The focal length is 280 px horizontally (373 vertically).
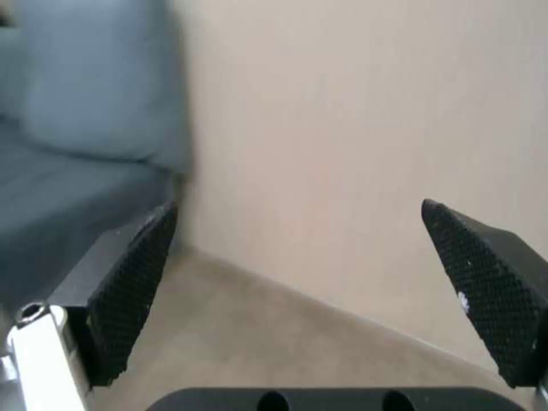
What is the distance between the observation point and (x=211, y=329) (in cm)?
79.9

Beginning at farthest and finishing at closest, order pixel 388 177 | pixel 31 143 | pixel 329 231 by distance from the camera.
1. pixel 31 143
2. pixel 329 231
3. pixel 388 177

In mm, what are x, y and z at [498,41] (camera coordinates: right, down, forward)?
(414, -226, 505)

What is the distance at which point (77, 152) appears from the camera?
907 millimetres

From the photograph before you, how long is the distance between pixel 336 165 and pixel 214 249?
0.544 metres

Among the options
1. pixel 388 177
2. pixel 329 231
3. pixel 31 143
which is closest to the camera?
pixel 388 177

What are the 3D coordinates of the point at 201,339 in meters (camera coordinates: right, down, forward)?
(-0.202, 0.279, 0.768)

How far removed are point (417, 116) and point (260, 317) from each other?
59.0 cm

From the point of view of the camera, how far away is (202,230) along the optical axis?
3.436ft

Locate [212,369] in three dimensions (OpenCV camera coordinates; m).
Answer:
(-0.156, 0.309, 0.699)

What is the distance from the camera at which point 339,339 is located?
31.39 inches

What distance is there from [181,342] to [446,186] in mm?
727

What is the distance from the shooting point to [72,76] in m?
0.864

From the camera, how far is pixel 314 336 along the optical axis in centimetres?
80.3

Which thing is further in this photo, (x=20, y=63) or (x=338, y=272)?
(x=20, y=63)

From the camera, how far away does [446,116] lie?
1.906 ft

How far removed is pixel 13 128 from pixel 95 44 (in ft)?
2.018

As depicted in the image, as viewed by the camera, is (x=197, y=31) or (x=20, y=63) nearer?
(x=197, y=31)

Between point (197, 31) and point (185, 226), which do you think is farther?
point (185, 226)

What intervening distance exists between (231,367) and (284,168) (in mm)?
425

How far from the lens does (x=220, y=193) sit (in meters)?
0.947

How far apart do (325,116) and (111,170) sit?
2.129ft

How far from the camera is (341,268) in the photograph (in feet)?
2.711
